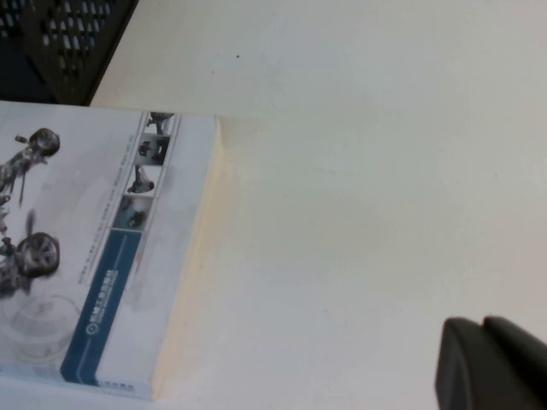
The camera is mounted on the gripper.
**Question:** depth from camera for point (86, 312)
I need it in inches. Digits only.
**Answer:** 12.1

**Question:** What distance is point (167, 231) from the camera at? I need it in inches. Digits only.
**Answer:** 13.1

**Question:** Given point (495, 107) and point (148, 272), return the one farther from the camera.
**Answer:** point (495, 107)

